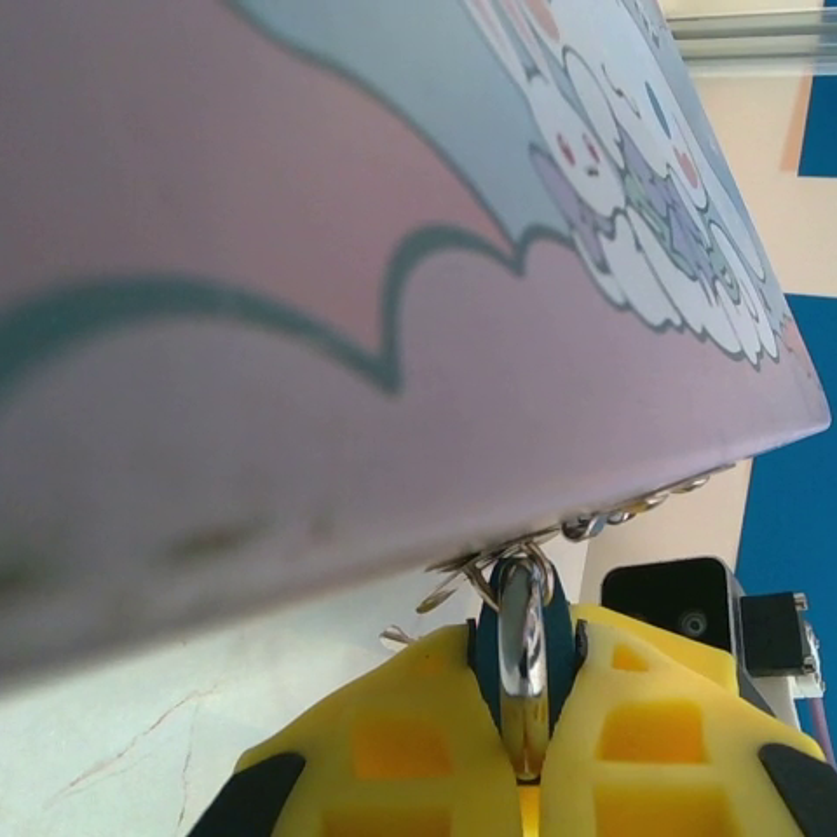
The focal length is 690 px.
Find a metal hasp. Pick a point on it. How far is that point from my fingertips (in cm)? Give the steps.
Where the fingertips would meet: pixel (533, 669), depth ≈ 9.3 cm
Metal hasp: pixel (525, 698), depth ≈ 7.0 cm
Forward = object depth - fingertip depth = 7.0 - 9.3 = -2.3 cm
Right of the fingertips ≈ -0.1 cm
Down from the fingertips ≈ -0.6 cm
Straight-line distance = √(forward² + right² + down²) = √((-2.3)² + (-0.1)² + (-0.6)²) = 2.4 cm
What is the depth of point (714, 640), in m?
0.199
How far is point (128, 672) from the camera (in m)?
0.165
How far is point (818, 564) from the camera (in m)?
0.585
